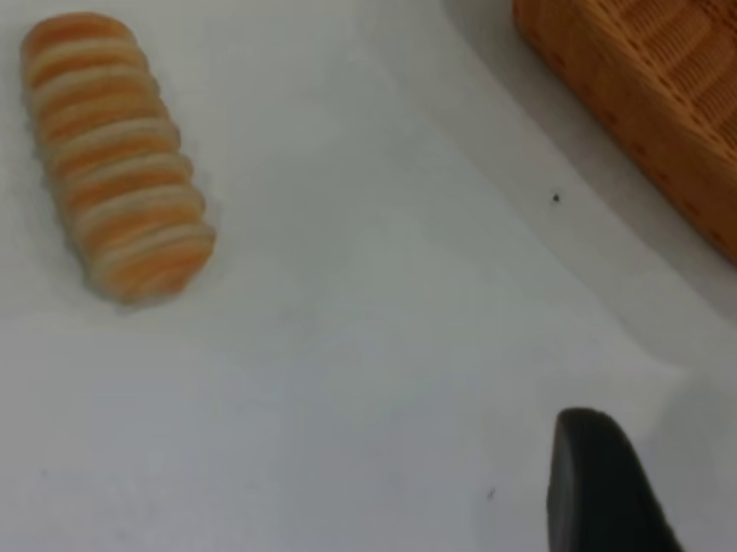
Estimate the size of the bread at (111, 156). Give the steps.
True size: about 14.7 cm
Opposite edges: (60, 14), (163, 297)
Apparent size = sqrt((163 - 60)^2 + (297 - 14)^2) = 301 px
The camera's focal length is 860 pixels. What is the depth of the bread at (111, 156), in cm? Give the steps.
Depth = focal length * true size / apparent size = 860 * 14.7 / 301 = 42.0 cm
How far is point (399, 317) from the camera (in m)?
0.454
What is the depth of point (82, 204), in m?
0.392
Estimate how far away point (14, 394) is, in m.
0.385
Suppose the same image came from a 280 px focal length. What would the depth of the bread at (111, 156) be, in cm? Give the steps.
Depth = focal length * true size / apparent size = 280 * 14.7 / 301 = 13.7 cm
